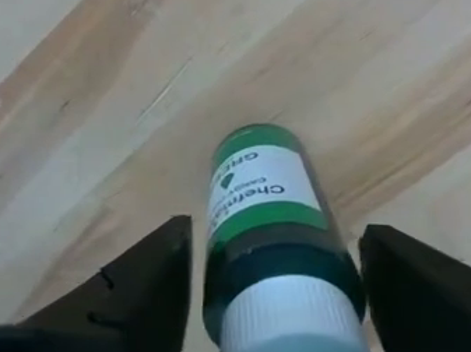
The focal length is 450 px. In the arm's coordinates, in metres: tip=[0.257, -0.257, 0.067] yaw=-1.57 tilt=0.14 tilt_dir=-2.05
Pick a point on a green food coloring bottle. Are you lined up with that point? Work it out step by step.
Green food coloring bottle: at (262, 206)
Going straight down, the gripper lands at: (282, 238)
Error right in the picture ~ -0.006 m
Error up in the picture ~ 0.011 m
Picture right, in the arm's axes = (cos(yaw), sin(yaw)) = (cos(-1.57), sin(-1.57)) = (0.001, -1.000)
Picture up, in the arm's axes = (-sin(yaw), cos(yaw)) = (1.000, 0.001)
Move = error right * picture right + error up * picture up = -0.006 * (0.001, -1.000) + 0.011 * (1.000, 0.001) = (0.011, 0.006) m
Target = tip + move = (0.257, -0.257) + (0.011, 0.006) = (0.268, -0.251) m
Distance to move = sqrt(0.011**2 + 0.006**2) = 0.013 m
Lined up (within 0.02 m)? 0.013 < 0.02, so yes
